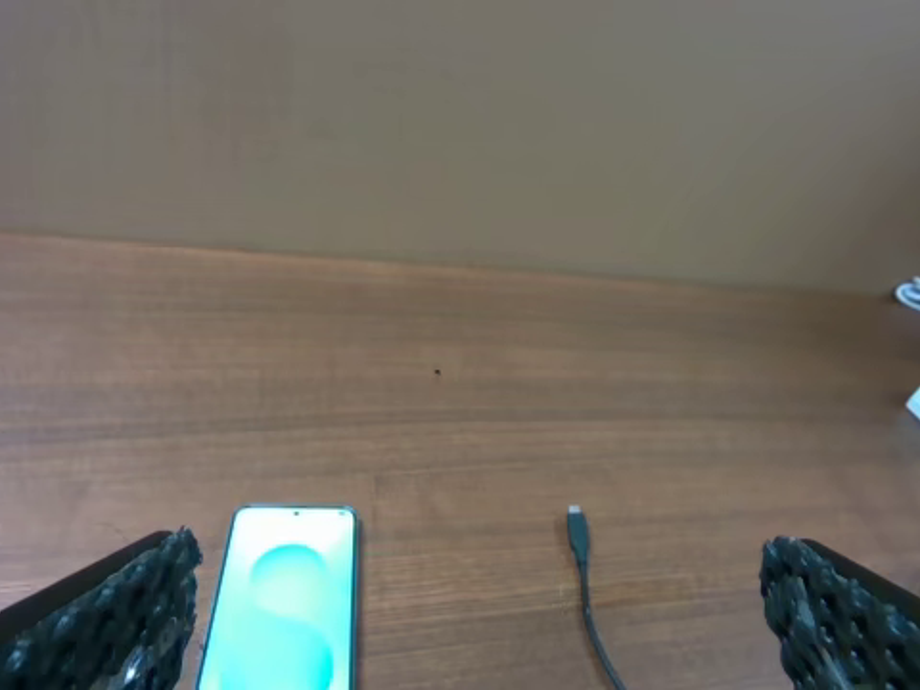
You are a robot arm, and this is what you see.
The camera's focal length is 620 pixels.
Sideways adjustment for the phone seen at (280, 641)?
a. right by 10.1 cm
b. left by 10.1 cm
b. left by 10.1 cm
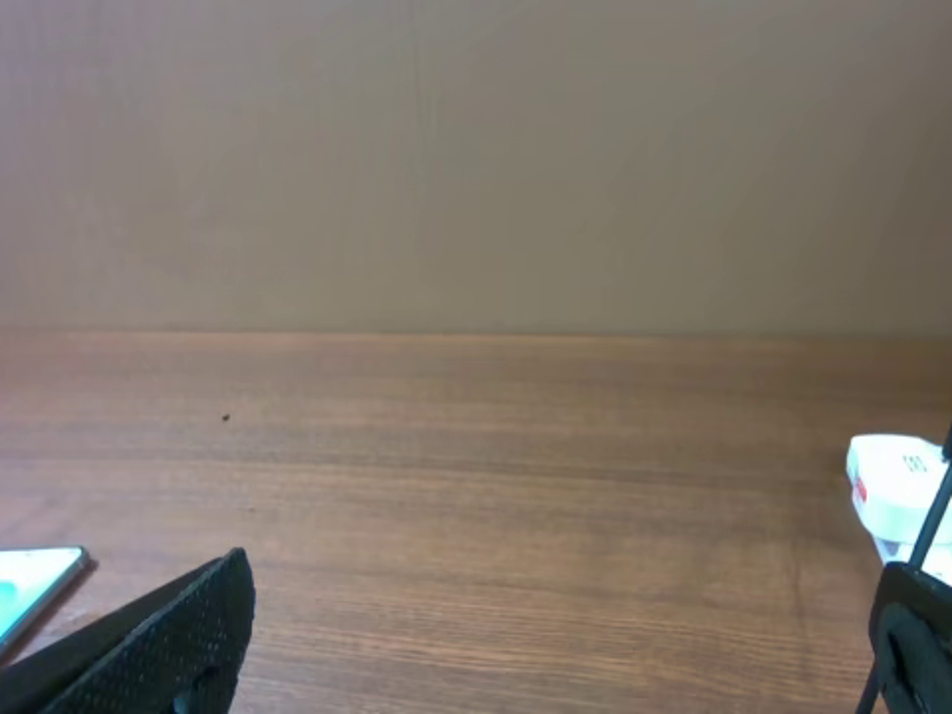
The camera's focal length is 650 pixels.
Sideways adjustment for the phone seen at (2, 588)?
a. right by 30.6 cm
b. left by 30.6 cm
b. left by 30.6 cm
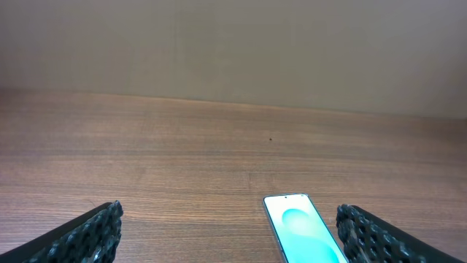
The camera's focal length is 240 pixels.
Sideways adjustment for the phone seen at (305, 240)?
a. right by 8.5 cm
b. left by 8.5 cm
a. right by 8.5 cm
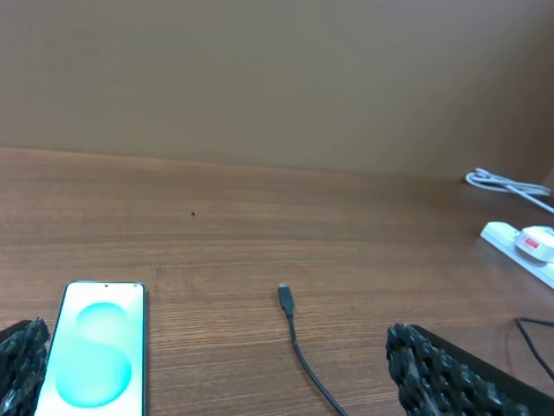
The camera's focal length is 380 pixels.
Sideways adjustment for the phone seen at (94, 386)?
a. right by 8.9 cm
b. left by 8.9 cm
b. left by 8.9 cm
